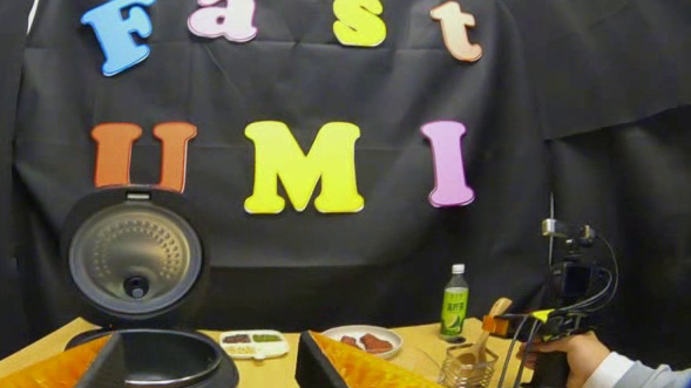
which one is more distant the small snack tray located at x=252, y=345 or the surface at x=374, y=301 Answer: The surface at x=374, y=301.
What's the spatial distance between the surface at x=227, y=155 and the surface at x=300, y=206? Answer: 25.4 centimeters.
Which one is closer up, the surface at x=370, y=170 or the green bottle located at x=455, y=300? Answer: The green bottle located at x=455, y=300.
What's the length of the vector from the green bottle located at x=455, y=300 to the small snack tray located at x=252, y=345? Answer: 46.3 centimeters.
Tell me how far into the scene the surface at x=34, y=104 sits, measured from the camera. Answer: 77.8 centimeters.
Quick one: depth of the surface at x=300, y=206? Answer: 99.9 centimeters.
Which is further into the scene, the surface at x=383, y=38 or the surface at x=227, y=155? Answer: The surface at x=383, y=38.
